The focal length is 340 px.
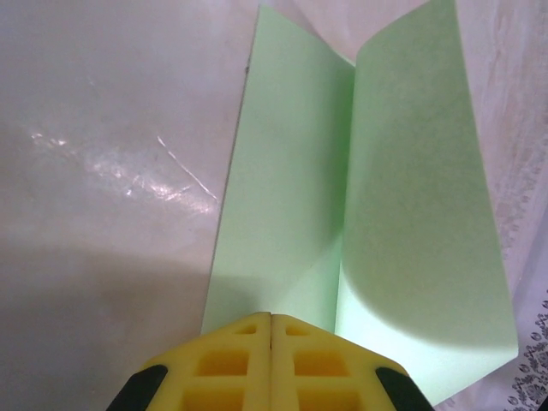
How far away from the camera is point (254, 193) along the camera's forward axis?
8.5 cm

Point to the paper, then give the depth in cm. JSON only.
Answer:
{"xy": [377, 197], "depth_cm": 8.5}

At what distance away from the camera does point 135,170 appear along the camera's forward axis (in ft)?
0.205

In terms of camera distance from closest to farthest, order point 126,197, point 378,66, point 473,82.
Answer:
1. point 126,197
2. point 378,66
3. point 473,82

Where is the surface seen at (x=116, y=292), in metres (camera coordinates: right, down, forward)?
(-0.030, 0.017, 0.066)

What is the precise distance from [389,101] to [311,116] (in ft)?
0.069

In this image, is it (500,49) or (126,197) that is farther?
(500,49)

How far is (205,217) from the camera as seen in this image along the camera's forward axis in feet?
0.251

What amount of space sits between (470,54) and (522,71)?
0.378ft

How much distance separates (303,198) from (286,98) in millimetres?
29

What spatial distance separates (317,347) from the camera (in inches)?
2.82

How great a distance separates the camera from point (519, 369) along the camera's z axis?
1.928 ft

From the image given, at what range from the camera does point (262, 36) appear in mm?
75

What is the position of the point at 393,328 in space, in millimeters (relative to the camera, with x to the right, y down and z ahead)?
(32, 31, 85)

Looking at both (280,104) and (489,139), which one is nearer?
(280,104)

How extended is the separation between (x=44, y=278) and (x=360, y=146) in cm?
7.7

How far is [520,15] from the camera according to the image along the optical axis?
7.82 inches

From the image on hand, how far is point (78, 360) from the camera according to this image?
6.4 cm
